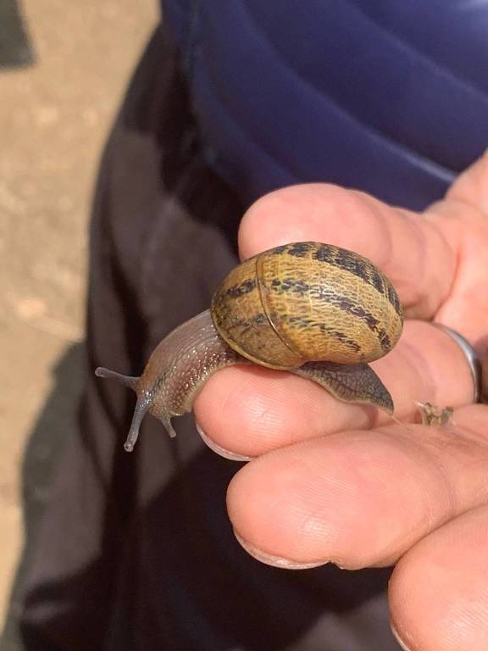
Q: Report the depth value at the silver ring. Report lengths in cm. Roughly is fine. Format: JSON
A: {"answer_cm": 20}
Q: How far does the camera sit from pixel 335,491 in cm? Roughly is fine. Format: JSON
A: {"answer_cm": 15}
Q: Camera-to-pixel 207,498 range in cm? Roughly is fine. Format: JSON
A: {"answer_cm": 21}
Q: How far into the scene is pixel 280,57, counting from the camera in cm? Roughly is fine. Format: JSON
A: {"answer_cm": 20}
